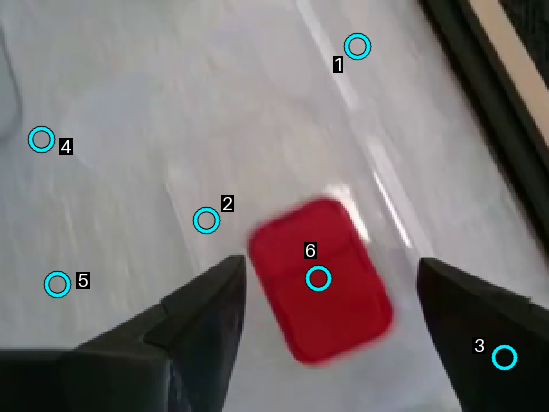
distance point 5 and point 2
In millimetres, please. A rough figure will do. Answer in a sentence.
That's roughly 128mm.
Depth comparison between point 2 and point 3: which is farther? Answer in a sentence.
Point 2 lies farther out.
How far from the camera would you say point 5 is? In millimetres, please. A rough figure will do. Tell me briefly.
Roughly 291mm from the viewpoint.
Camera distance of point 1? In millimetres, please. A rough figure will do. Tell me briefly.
Around 261mm.
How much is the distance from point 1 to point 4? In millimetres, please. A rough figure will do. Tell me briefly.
Roughly 264mm.
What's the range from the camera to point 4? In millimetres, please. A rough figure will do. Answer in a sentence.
I'd say 317mm.
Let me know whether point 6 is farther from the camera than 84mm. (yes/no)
Yes
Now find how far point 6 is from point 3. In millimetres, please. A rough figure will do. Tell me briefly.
Looks like 90mm.
